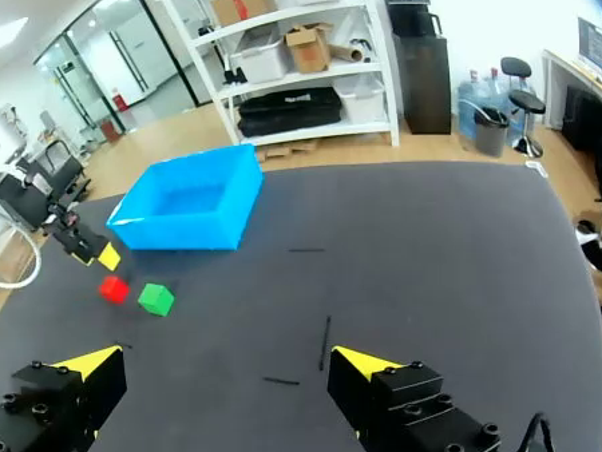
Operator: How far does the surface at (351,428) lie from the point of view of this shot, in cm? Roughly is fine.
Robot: 20cm
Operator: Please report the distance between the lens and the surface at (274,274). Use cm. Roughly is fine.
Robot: 34cm
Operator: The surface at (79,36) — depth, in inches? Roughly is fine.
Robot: 97in
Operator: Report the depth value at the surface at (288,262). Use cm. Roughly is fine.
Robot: 35cm
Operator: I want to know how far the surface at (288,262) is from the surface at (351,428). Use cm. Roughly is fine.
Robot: 21cm
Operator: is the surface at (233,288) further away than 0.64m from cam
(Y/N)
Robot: N
